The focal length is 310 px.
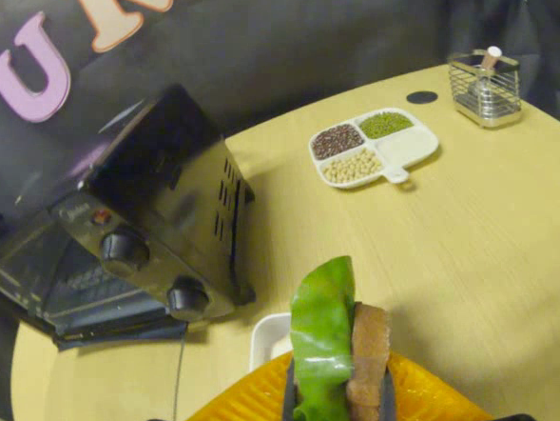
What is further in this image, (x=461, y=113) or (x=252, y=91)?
(x=252, y=91)

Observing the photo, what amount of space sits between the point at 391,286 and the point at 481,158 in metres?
0.20

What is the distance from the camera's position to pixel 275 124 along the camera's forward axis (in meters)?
0.54

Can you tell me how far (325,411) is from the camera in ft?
0.28

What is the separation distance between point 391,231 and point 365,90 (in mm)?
378

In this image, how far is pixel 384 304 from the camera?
0.24m

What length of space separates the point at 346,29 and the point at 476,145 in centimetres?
37.1

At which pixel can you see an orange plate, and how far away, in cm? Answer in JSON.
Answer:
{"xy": [432, 404], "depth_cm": 7.4}

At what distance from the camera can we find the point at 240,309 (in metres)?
0.29

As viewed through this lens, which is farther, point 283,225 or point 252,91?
point 252,91

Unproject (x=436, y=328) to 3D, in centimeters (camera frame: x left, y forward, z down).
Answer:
(-11.9, 20.4, 10.5)

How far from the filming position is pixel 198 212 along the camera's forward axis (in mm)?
273

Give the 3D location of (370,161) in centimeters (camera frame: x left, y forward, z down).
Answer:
(-10.5, 35.5, -6.8)

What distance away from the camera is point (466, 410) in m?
0.07

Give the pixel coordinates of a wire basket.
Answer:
(486, 90)

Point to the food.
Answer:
(341, 352)

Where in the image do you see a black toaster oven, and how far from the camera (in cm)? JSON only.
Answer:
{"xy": [142, 228], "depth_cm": 19.4}

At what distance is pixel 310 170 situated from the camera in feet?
1.30

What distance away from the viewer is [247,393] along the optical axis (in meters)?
0.10

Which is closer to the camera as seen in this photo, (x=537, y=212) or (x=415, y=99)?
(x=537, y=212)

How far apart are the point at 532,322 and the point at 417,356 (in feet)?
0.33
